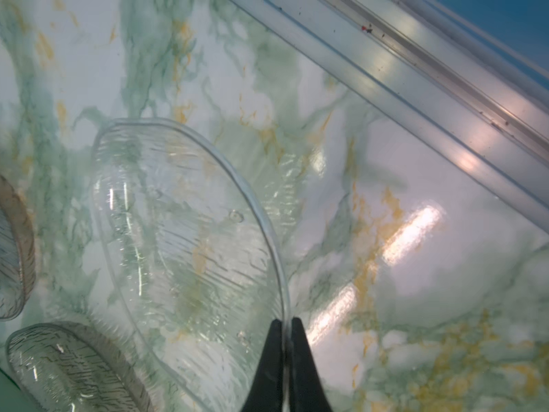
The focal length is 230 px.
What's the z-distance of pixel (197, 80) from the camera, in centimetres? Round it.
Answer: 11
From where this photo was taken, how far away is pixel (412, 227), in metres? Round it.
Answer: 0.11
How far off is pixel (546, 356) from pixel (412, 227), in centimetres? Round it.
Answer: 9
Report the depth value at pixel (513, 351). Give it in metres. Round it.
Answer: 0.11
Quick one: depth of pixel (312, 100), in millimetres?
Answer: 102
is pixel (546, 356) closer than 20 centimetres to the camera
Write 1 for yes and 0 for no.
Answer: 1
